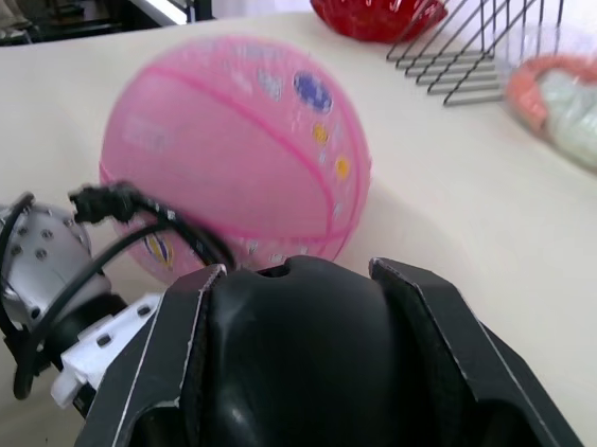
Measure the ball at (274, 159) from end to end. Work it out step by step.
True size ≈ 16.1 cm
Endpoints: (135, 77), (361, 211)
Apparent size = √((361 - 135)² + (211 - 77)²) = 263 px
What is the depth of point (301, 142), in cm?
22.6
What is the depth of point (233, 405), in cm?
6.2
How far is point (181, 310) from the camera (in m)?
0.070
